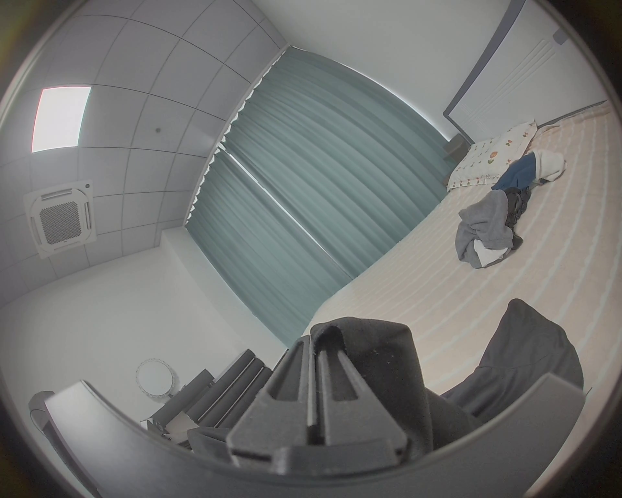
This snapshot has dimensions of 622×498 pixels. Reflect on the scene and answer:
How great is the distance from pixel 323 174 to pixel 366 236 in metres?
0.771

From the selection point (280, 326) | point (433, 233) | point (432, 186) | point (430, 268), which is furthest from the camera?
point (280, 326)

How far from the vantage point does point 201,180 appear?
2.252 m

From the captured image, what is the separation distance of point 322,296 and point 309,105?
2.200m

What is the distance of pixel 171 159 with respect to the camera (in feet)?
5.176

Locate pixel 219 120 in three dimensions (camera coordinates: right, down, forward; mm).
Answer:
(-1194, -1685, 1698)

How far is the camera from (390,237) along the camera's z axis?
5.129 feet

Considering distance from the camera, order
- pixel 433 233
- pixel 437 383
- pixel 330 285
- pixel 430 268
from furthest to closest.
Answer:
1. pixel 330 285
2. pixel 433 233
3. pixel 430 268
4. pixel 437 383

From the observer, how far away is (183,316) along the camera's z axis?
79.10 inches

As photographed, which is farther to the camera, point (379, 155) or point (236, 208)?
point (236, 208)

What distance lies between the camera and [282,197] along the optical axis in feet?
6.098

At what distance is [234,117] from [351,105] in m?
1.555

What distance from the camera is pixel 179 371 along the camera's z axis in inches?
59.21

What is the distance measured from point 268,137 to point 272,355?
2.962 metres

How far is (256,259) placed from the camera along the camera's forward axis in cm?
222.4

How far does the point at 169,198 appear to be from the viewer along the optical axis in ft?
6.496

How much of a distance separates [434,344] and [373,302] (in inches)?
18.95

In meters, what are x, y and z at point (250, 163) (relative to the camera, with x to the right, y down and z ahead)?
(-0.744, -1.070, 1.894)

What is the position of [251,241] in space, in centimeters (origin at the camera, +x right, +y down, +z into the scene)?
(-78.9, -10.2, 217.7)

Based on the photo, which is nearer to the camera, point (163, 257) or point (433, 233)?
point (433, 233)

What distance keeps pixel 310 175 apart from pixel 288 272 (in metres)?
1.167

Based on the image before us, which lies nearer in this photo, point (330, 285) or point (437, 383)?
point (437, 383)

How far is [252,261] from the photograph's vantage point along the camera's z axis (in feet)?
7.400
